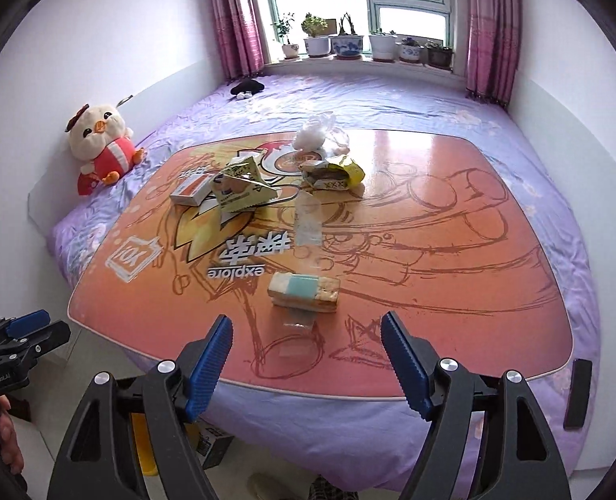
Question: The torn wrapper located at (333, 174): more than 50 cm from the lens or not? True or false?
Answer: False.

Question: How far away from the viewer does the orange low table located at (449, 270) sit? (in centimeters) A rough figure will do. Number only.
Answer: 18

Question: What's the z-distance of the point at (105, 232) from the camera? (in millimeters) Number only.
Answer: 683

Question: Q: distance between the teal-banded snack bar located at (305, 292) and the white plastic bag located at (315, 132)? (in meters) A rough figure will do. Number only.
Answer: 0.23

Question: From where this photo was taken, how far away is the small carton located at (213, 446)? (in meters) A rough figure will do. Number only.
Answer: 0.55

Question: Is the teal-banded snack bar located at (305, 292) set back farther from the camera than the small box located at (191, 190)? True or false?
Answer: False.

